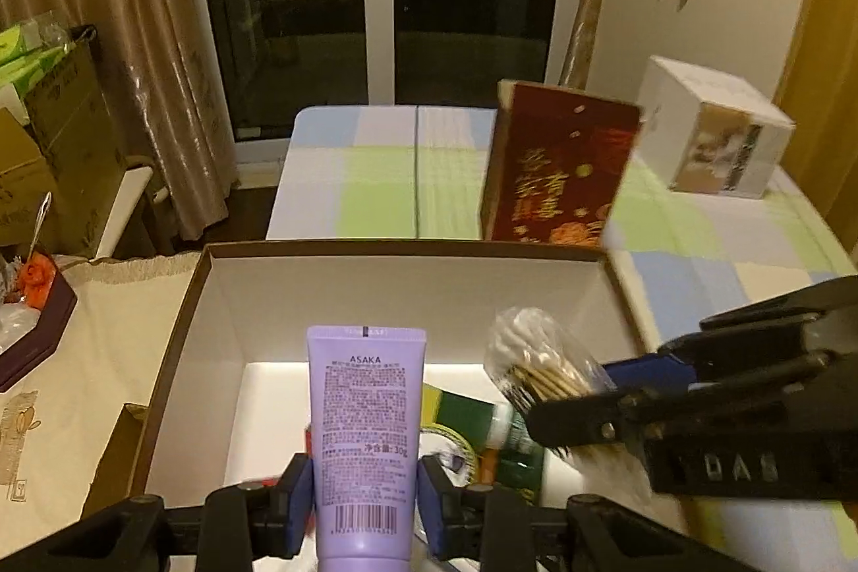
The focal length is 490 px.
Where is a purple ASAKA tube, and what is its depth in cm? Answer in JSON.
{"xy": [365, 428], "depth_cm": 13.7}
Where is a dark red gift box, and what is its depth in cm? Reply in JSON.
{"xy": [560, 171], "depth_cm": 35.3}
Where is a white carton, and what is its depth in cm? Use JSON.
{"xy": [713, 132], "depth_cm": 44.2}
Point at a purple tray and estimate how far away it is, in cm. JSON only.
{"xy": [14, 349], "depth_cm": 68.5}
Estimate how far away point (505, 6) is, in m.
1.362
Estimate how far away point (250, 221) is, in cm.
164.4
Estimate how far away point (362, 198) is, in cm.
49.6
